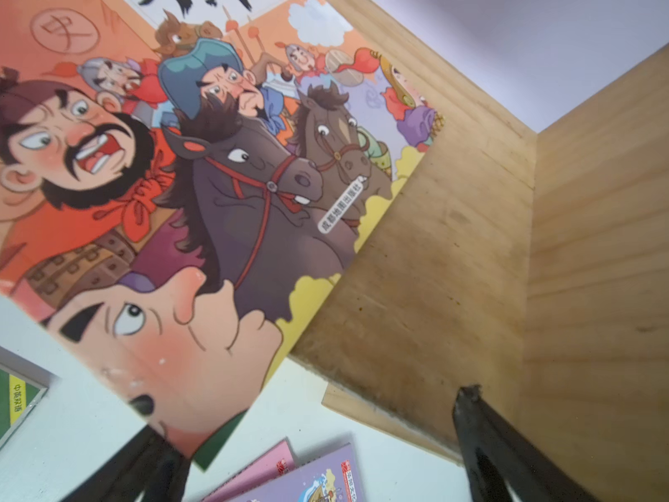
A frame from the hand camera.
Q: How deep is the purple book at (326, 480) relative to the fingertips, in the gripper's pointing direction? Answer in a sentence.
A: Projected onto the approach axis, the distance from the fingertips to the purple book at (326, 480) comes to 0.081 m.
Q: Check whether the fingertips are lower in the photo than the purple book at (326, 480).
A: No.
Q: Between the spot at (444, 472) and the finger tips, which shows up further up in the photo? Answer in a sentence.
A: In the photo, the finger tips appear further up.
